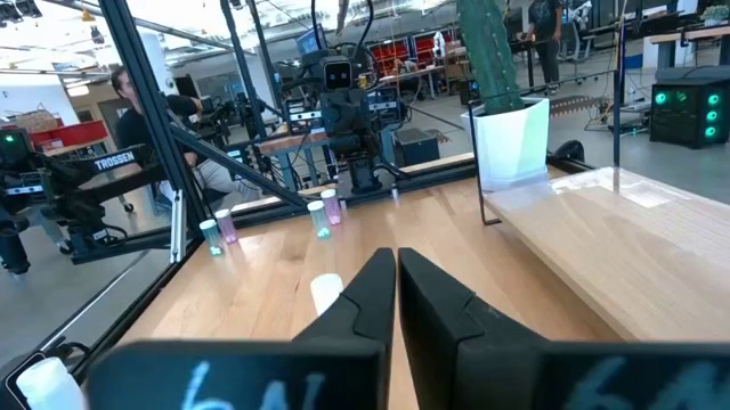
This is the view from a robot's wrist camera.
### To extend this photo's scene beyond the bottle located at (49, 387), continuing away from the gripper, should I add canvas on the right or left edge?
Left

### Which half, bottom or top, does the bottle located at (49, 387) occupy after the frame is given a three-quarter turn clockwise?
Bottom

